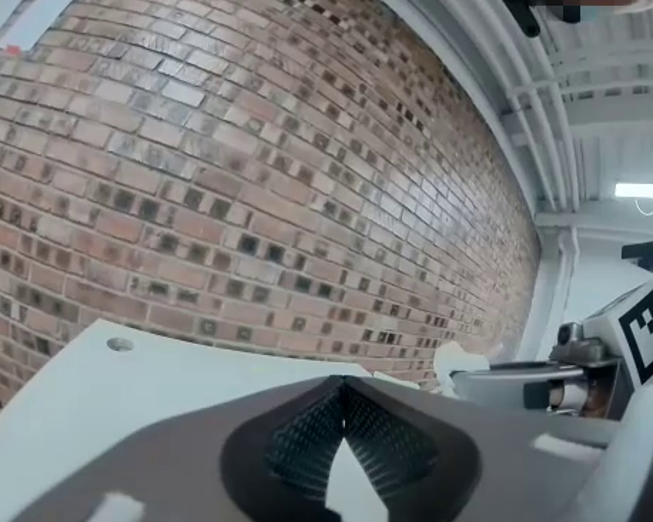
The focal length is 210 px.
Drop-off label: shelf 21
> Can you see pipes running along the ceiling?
Yes, white ones
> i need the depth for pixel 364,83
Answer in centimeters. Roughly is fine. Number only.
66
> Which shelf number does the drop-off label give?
The label says shelf 21.
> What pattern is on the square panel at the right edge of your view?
Black and white blocky marker
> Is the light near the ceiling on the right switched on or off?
On
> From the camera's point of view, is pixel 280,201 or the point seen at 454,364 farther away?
pixel 280,201
